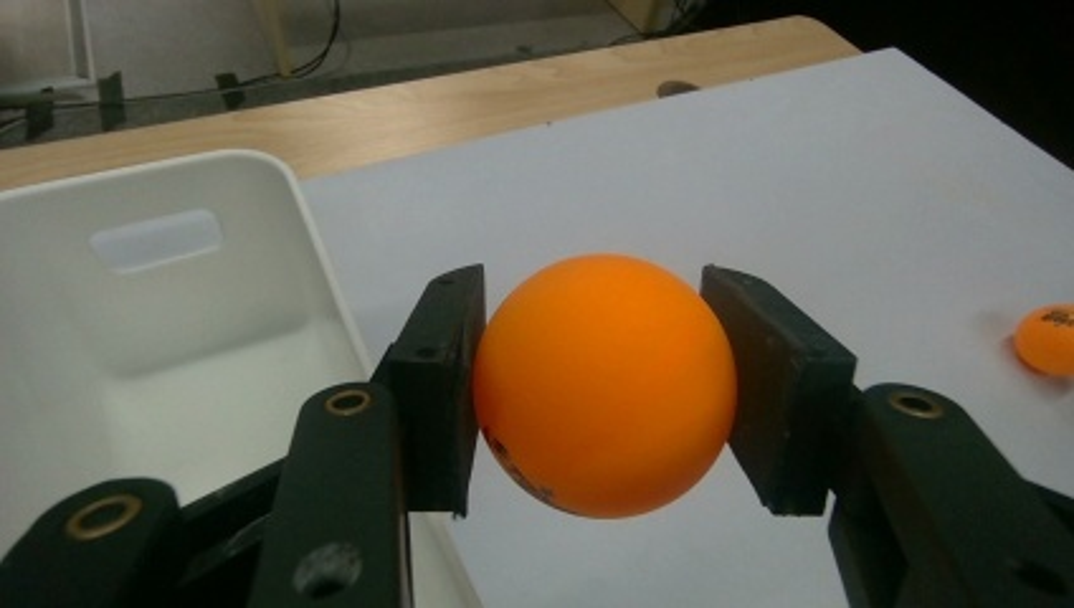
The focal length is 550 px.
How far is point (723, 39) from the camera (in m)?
0.537
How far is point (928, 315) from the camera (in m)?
0.332
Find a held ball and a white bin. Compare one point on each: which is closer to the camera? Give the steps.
Held ball: pixel (606, 383), depth ~ 7.9 cm
White bin: pixel (163, 330), depth ~ 23.0 cm
Compare the depths: 7.9 < 23.0
Closer: held ball
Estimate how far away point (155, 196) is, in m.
0.192
